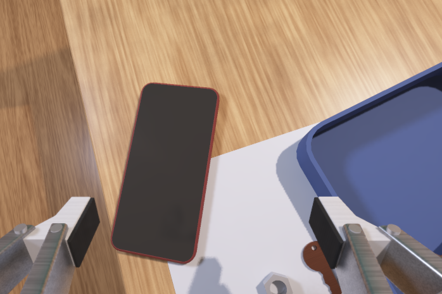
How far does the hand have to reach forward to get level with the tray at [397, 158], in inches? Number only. 3.8
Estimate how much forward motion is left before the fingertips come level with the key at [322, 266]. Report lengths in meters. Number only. 0.046
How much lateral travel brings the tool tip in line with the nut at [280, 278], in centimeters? 6.2 right
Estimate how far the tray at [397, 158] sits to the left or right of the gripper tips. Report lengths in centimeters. 16.2 right
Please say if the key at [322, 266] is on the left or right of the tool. right
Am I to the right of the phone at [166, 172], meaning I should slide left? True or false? true
